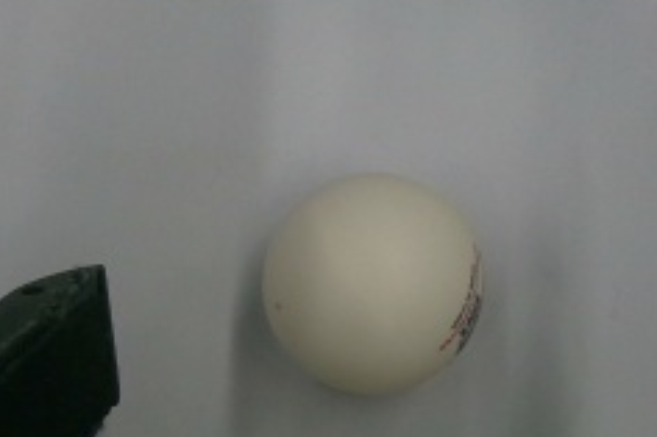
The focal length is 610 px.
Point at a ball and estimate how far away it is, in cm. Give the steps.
Location: (371, 285)
Edge pixels: (263, 285), (480, 285)
Size in pixels = 480 - 263 = 217 px
Actual size ≈ 3.8 cm
Distance = focal length · actual size / size in pixels = 610 · 3.8 / 217 = 10.7 cm
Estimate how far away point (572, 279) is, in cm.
13.7
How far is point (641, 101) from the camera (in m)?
0.142
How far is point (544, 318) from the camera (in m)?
0.136
